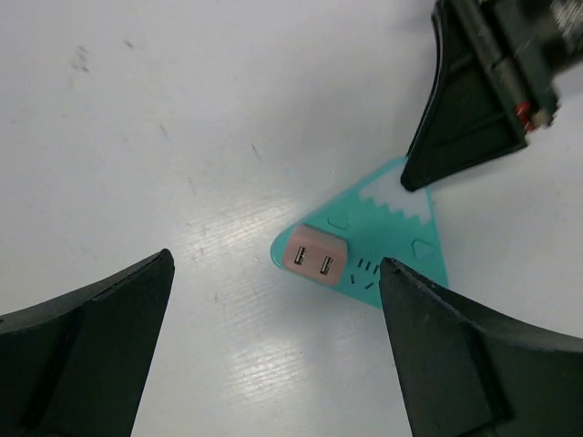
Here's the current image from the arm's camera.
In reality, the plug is 45 millimetres wide.
